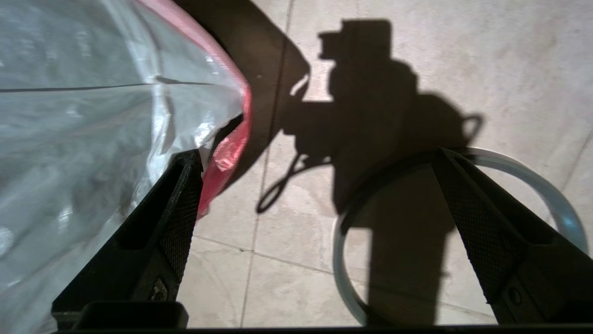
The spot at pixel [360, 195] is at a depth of 33 cm.
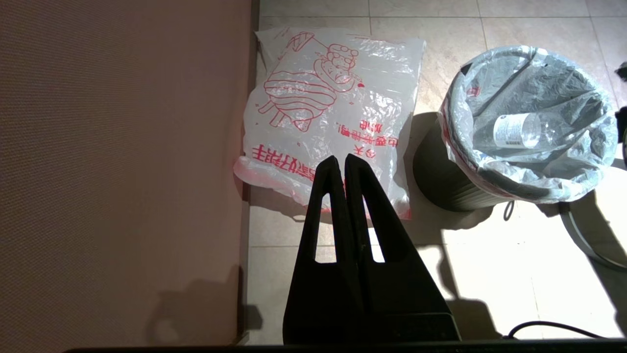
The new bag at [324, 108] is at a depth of 68 cm.
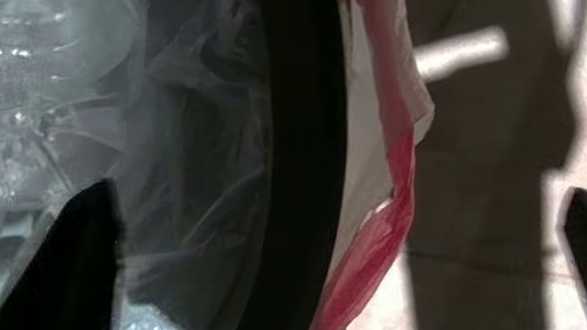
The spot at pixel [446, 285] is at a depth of 48 cm.
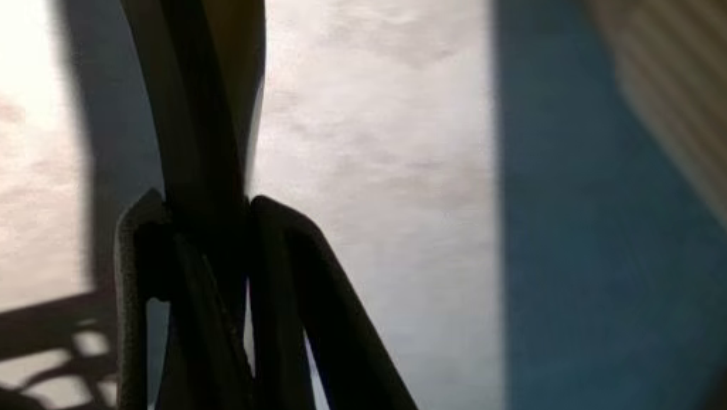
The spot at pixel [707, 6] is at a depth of 43 cm.
